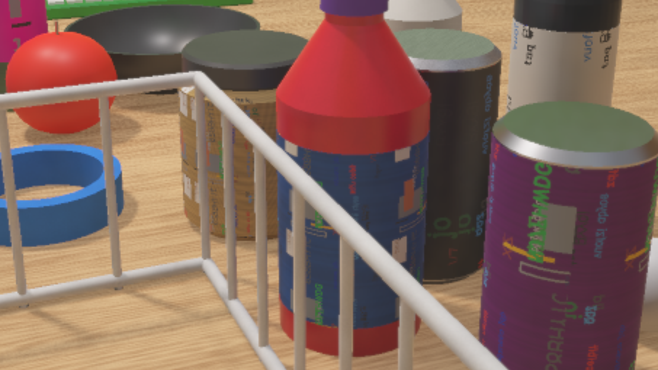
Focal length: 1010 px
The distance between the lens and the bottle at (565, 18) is 0.603 m.
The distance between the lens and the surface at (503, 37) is 0.973 m.
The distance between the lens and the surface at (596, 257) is 0.386 m.
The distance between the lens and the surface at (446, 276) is 0.524 m.
